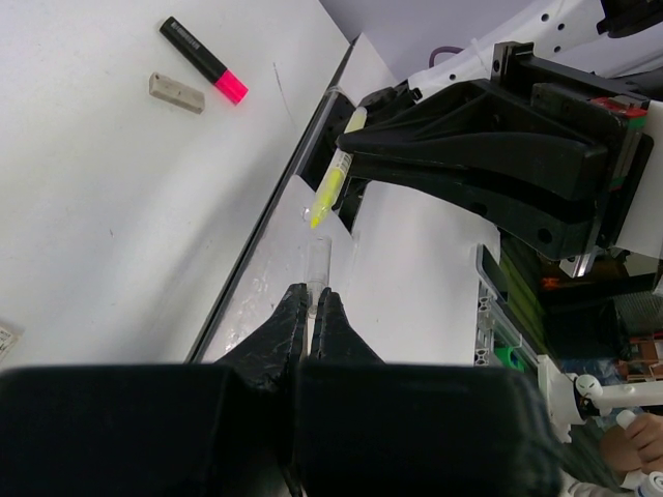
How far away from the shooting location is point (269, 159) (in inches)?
19.29

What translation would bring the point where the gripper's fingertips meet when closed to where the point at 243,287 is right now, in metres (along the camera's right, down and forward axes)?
(-0.082, 0.019, 0.262)

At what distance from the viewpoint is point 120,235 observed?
13.24 inches

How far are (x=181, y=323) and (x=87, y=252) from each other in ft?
0.32

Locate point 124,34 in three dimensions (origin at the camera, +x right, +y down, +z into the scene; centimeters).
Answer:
(-19.8, -20.8, 38.5)

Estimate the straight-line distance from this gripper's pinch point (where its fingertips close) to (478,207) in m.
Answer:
0.10

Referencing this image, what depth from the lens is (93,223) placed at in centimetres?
32.3

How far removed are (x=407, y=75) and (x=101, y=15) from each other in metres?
0.56

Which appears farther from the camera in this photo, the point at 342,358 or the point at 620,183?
the point at 620,183

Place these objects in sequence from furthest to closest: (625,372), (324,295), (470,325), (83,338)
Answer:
1. (625,372)
2. (470,325)
3. (83,338)
4. (324,295)

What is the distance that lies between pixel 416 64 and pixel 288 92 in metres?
0.33

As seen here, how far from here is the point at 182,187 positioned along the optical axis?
0.39m

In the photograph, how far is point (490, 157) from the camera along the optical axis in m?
0.17

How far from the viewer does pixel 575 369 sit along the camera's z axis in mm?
3823

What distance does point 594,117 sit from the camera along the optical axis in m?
0.15

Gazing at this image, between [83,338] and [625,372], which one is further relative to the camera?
[625,372]

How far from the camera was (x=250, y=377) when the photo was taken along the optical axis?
70 millimetres

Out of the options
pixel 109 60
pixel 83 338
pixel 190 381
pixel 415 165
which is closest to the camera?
pixel 190 381

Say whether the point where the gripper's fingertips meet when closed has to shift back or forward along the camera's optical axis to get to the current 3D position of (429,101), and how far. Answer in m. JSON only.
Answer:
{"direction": "forward", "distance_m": 0.068}

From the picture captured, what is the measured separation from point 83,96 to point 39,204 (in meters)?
0.11

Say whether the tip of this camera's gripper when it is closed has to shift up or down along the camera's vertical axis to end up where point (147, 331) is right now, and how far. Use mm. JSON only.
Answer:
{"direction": "down", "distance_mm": 49}

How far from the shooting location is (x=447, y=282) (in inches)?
30.07

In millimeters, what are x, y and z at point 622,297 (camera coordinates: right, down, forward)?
(2671, 418, 3699)

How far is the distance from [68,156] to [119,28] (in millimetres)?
149

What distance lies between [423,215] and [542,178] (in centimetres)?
60.5

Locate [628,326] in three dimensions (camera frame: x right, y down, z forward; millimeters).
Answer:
(2838, 713, 3847)

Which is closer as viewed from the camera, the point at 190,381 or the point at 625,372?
the point at 190,381
